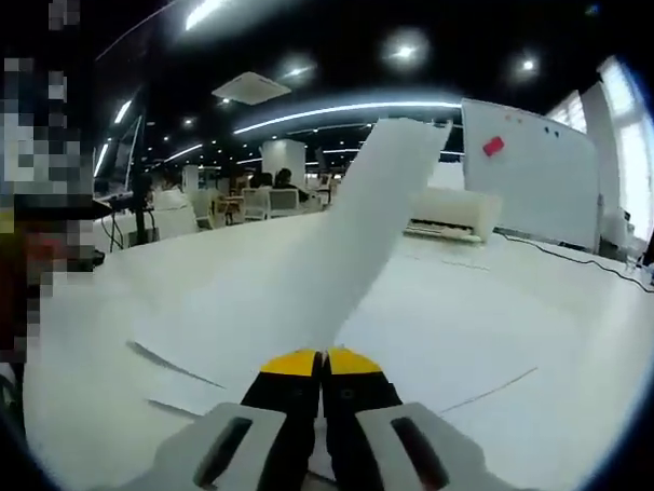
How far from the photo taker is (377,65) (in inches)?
93.79

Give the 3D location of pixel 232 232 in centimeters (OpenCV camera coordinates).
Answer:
(-27.5, -3.8, 62.1)

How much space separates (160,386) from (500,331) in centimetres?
28.7

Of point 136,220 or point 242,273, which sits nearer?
point 242,273

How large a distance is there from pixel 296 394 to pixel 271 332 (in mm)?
121

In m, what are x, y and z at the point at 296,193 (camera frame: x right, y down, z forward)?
(-0.412, -0.699, 2.984)

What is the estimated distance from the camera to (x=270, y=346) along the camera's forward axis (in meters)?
0.159

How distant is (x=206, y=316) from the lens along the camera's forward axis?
19.1 centimetres

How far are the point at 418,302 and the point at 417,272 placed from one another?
0.107 metres

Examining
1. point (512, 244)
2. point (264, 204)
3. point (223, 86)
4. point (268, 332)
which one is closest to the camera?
point (268, 332)

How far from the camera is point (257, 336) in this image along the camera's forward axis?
0.564 ft

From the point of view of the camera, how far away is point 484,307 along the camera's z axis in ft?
0.700

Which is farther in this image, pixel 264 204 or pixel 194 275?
pixel 264 204

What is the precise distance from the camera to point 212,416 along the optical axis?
0.046 m

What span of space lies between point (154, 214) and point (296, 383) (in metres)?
1.969

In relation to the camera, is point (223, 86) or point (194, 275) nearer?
point (194, 275)

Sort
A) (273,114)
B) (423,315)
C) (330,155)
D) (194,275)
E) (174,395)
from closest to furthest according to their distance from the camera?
1. (174,395)
2. (423,315)
3. (194,275)
4. (273,114)
5. (330,155)

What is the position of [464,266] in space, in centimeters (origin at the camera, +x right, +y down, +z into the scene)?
(25.3, 3.7, 36.2)

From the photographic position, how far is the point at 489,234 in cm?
58.2

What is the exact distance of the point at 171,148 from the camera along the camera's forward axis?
4409 millimetres

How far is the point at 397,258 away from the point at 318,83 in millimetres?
3671

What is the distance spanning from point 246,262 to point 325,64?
326.1cm

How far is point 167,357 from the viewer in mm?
125
